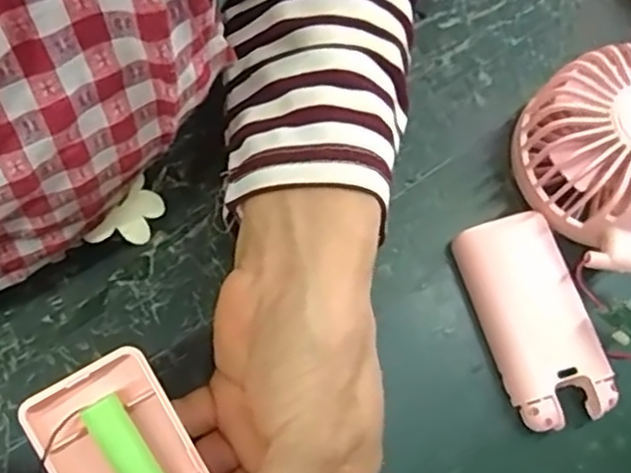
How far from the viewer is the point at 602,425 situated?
0.983 ft

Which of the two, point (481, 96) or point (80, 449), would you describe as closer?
point (80, 449)

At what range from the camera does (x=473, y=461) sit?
0.289 m

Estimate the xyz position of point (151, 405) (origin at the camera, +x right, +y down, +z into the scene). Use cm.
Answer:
(-5.8, 6.0, 22.7)

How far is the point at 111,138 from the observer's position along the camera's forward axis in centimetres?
21.7

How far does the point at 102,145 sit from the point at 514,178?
202 mm

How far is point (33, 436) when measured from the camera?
0.209 m

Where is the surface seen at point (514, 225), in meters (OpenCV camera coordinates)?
(0.092, -0.004, 0.319)

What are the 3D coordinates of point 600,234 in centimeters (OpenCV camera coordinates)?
(12.6, 0.0, 30.6)

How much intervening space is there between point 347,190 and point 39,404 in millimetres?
127

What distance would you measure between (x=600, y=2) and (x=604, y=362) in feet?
0.643

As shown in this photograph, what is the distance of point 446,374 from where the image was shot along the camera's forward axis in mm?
302

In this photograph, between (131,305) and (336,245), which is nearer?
(336,245)

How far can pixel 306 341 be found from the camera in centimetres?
20.6

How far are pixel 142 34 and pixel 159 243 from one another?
0.135 m

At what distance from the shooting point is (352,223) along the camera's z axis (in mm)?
230

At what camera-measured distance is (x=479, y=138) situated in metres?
0.345

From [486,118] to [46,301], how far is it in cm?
23.2

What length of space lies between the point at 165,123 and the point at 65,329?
11.9 cm

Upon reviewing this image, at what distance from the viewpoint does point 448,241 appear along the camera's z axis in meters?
0.326

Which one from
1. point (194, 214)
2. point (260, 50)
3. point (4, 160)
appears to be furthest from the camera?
point (194, 214)

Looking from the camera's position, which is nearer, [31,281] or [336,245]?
[336,245]

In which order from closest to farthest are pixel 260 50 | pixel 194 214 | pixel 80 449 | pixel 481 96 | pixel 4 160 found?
pixel 4 160 < pixel 80 449 < pixel 260 50 < pixel 194 214 < pixel 481 96
